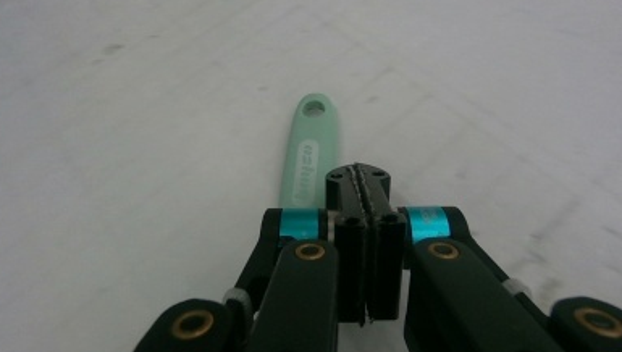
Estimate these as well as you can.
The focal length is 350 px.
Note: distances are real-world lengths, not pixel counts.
Prompt: What is the Euclidean distance between point (x=285, y=34) and point (x=68, y=314)?
Response: around 12.4 centimetres

Prompt: what is distance of point (x=39, y=230) to the camera
Response: around 11.9 centimetres

Prompt: How far is point (x=546, y=110) from me, looking through this camera?
Response: around 10.9 centimetres

Prompt: How far apart are point (x=39, y=230) and point (x=546, y=110) in real space, point to point?
Response: around 17.1 centimetres

Prompt: So how far is point (x=361, y=330) from point (x=81, y=63)?
Response: around 16.2 centimetres

Prompt: How far does point (x=285, y=34) lie from the point of view of this shot?
Response: around 14.6 centimetres

Prompt: Find the depth of point (x=68, y=314).
Response: around 10.3 centimetres

Prompt: How far from the camera would you say point (x=81, y=63) is?
Response: around 15.8 centimetres

